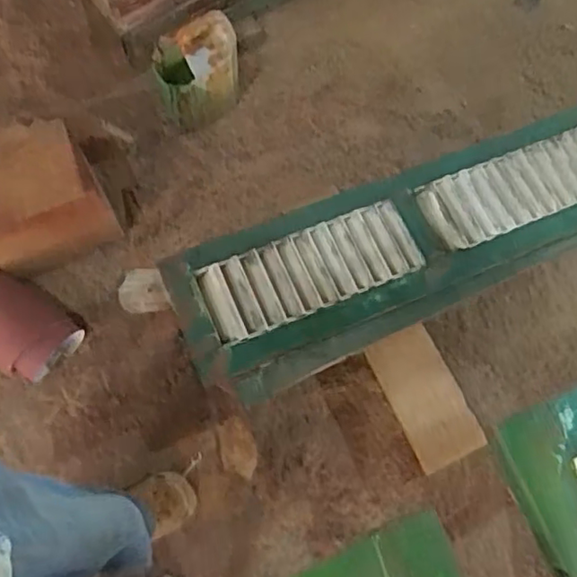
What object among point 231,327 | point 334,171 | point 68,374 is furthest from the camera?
point 334,171

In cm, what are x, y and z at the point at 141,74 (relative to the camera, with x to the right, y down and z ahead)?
(-40.3, -58.7, 163.9)

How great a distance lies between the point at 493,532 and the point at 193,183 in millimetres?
1068

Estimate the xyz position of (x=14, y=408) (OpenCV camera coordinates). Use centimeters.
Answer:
(-59.6, 26.1, 133.5)

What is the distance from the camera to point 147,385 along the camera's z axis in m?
1.389

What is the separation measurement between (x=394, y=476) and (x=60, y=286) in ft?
2.871

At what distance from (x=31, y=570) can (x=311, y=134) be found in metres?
1.198

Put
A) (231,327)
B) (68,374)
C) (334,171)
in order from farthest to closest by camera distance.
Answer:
(334,171), (68,374), (231,327)

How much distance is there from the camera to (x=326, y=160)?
155.0cm

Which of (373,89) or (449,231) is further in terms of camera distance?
(373,89)

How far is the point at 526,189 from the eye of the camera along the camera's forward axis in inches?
54.05

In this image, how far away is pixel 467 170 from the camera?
1385 mm

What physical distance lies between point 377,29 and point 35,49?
95.8 cm

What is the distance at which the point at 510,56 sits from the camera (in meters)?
1.648

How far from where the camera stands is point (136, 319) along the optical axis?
1.421 metres

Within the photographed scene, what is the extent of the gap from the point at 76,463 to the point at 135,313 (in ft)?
1.151

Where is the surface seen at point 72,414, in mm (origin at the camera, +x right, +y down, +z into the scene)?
(-475, 275, 1345)

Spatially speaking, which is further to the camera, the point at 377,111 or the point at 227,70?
the point at 377,111

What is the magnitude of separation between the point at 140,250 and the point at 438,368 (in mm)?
752

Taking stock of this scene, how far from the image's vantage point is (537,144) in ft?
4.685

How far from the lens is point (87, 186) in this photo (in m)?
1.265

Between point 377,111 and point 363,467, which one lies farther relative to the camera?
point 377,111

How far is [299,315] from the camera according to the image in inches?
49.74
